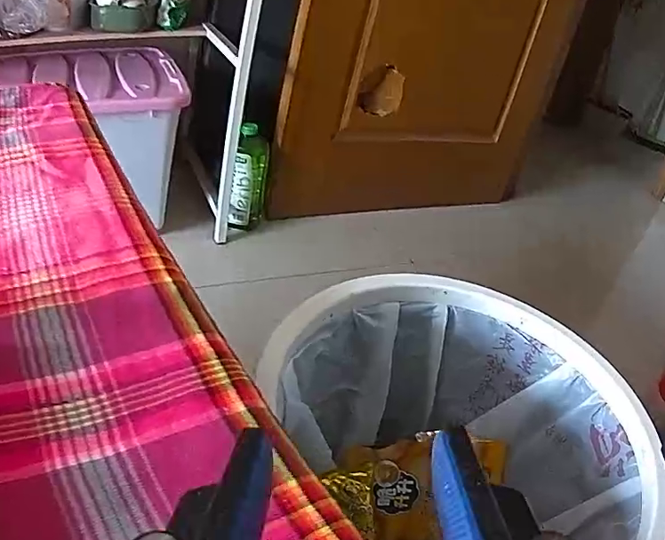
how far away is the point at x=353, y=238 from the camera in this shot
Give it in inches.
51.0 inches from the camera.
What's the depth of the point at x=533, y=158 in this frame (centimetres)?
Close to 210.8 centimetres.
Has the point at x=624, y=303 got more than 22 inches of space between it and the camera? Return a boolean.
True
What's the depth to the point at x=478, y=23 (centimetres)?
It's about 118.5 centimetres away.
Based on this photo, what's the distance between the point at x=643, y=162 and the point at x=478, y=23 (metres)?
The distance is about 2.048 metres.
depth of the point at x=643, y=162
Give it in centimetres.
268.5 centimetres, roughly.
